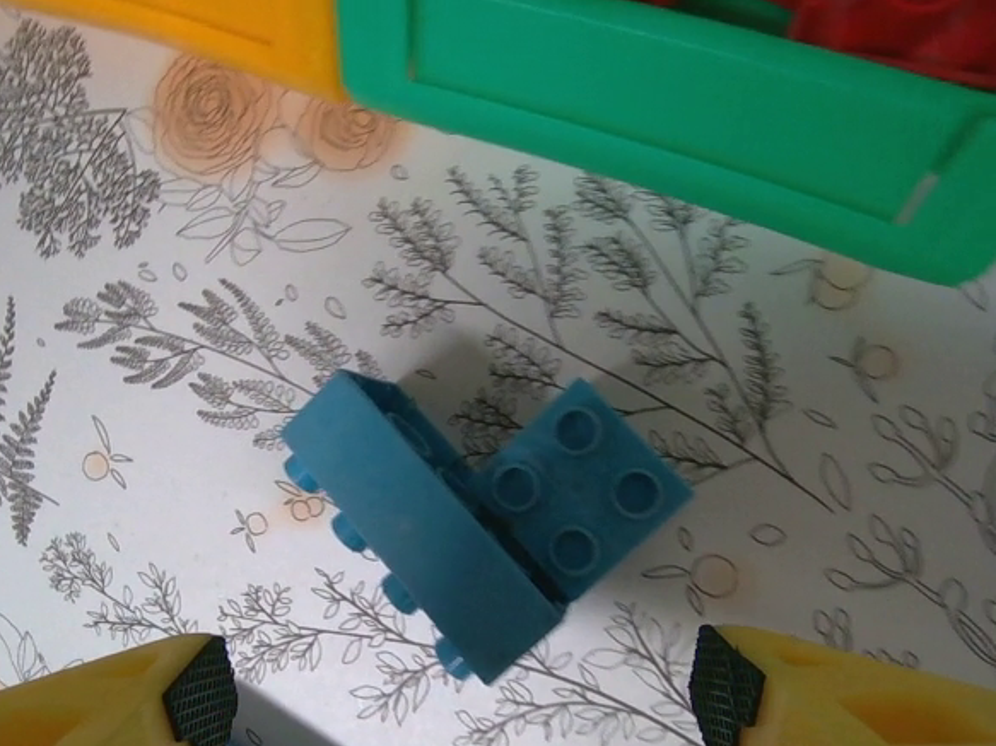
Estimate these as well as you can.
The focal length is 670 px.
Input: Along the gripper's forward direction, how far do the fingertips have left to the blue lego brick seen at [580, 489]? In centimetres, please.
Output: 4.1
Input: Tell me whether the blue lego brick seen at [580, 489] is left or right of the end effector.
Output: right
